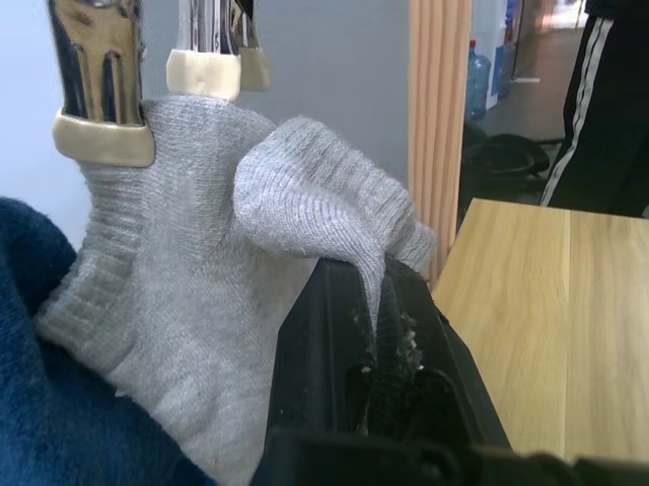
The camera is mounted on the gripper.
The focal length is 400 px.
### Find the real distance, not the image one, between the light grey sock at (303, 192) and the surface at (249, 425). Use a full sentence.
distance from the light grey sock at (303, 192) to the surface at (249, 425) is roughly 6.6 cm

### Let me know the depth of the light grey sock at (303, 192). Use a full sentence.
The light grey sock at (303, 192) has a depth from the camera of 8.9 cm.

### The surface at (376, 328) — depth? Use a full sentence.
Seen from the camera, the surface at (376, 328) lies at a depth of 7.4 cm.

